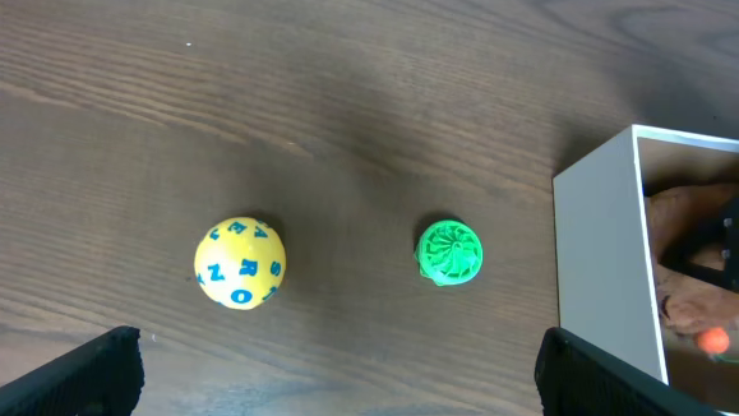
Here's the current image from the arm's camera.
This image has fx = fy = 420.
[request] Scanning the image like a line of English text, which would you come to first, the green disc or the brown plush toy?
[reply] the green disc
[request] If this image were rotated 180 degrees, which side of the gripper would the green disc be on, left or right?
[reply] left
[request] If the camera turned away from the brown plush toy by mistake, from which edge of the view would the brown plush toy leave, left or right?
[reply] right
